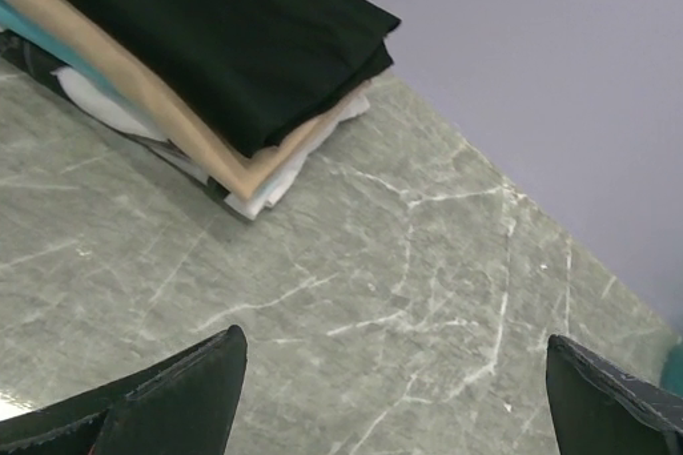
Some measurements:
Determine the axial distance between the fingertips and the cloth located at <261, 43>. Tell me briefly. To be level with the cloth located at <261, 43>, the gripper must still advance 10.9 inches.
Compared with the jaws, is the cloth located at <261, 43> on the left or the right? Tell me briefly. Relative to the end effector, the cloth located at <261, 43> falls on the left.
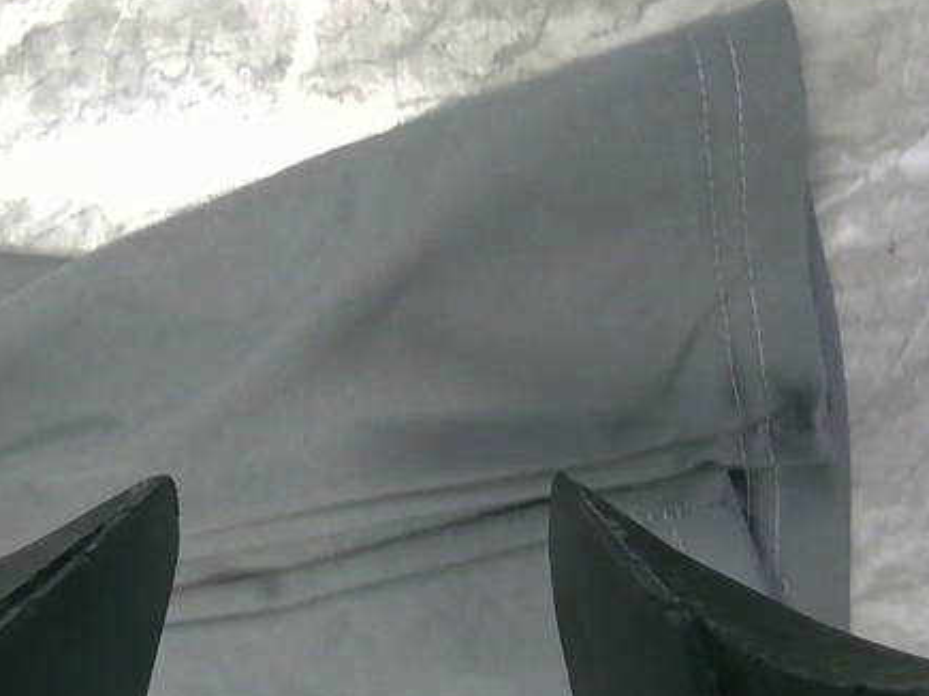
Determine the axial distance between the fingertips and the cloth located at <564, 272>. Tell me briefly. To be level with the cloth located at <564, 272>, the gripper must still advance 2.5 inches.
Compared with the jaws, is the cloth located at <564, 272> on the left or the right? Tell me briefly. Relative to the end effector, the cloth located at <564, 272> falls on the right.
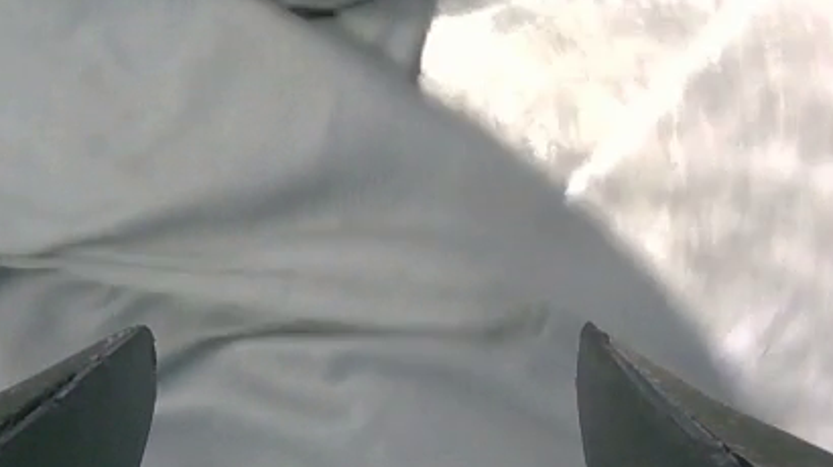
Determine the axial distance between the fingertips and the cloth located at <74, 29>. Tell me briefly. To be level with the cloth located at <74, 29>, the gripper must still advance 6.3 inches.
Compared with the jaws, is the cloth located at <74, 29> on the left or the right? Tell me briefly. Relative to the end effector, the cloth located at <74, 29> falls on the left.
